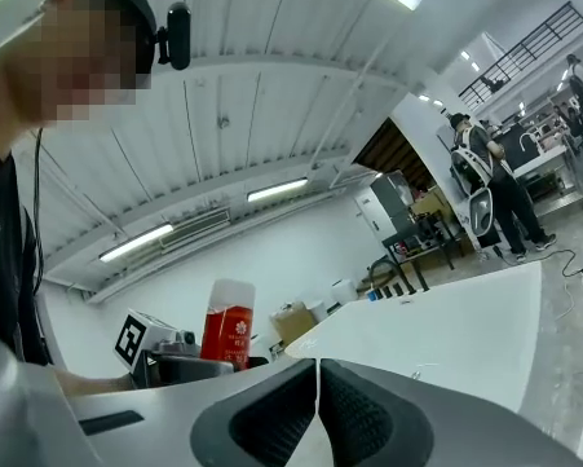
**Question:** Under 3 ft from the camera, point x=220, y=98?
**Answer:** No

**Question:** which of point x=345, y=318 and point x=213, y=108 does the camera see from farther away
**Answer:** Point x=213, y=108

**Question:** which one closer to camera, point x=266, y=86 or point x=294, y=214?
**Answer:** Point x=266, y=86

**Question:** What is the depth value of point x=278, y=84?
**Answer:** Roughly 6.6 ft

